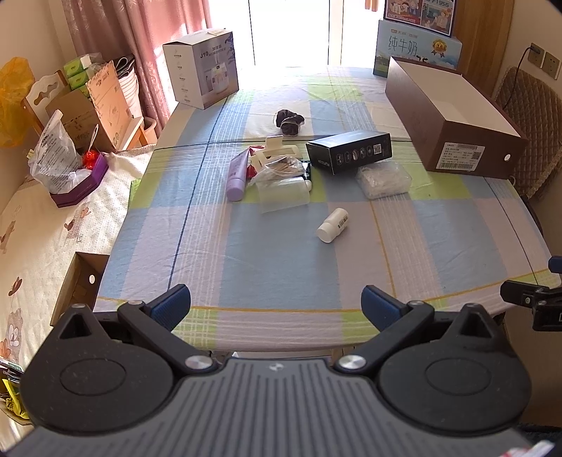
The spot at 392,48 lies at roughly 613 millimeters from the camera.
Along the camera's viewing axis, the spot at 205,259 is 339 millimeters out.
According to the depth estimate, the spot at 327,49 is 1540 millimeters from the camera.
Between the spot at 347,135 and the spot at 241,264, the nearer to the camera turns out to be the spot at 241,264.
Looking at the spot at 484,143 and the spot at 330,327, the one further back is the spot at 484,143.
